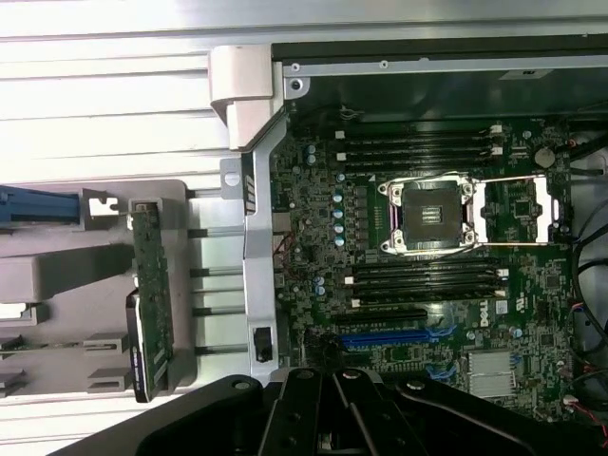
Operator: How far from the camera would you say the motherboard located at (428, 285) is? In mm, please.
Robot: Around 362mm.
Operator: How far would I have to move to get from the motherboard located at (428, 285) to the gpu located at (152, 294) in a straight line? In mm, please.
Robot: Around 254mm.
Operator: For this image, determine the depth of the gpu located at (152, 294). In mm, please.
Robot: Around 316mm.
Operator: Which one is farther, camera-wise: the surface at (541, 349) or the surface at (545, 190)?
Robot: The surface at (541, 349).
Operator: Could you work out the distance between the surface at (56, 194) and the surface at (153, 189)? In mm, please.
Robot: Around 85mm.
